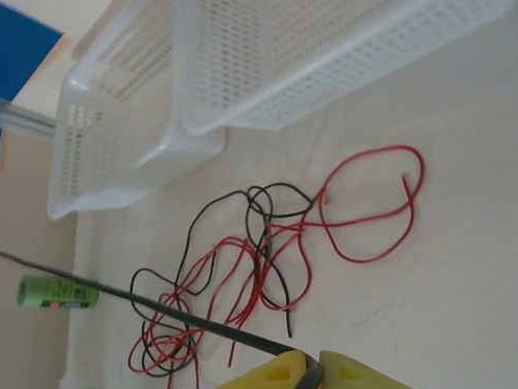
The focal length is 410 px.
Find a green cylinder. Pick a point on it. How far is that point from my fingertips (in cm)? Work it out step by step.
Where the fingertips would meet: pixel (317, 374), depth: about 9.4 cm
Green cylinder: pixel (38, 291), depth: about 63.3 cm
Ahead = object depth - fingertip depth = 63.3 - 9.4 = 53.9 cm
Right of the fingertips: about -42.7 cm
Down from the fingertips: about 6.5 cm
Distance = sqrt(ahead^2 + right^2 + down^2) = sqrt(53.9^2 + (-42.7)^2 + 6.5^2) = 69.1 cm
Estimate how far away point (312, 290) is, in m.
0.410
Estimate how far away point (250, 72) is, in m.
0.489
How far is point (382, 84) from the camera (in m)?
0.400
